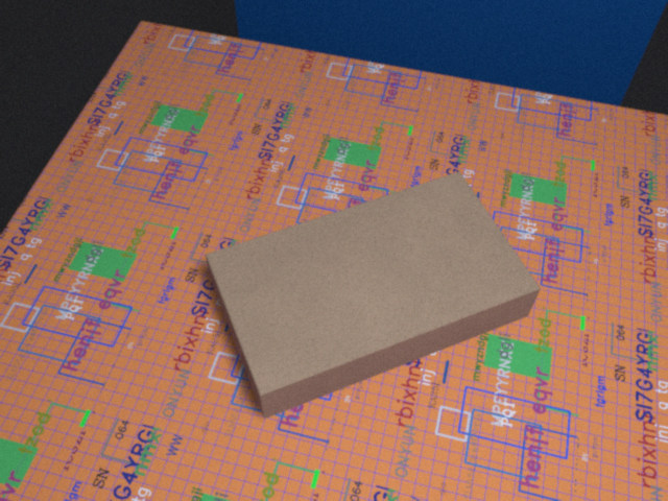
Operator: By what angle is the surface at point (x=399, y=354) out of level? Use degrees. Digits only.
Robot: 90
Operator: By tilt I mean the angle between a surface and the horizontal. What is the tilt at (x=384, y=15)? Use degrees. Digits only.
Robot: 90
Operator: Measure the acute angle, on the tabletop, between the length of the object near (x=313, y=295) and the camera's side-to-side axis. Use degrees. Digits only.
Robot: 23
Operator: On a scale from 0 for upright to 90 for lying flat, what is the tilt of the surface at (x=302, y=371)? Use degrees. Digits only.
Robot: 89
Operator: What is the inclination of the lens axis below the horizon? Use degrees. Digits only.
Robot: 55
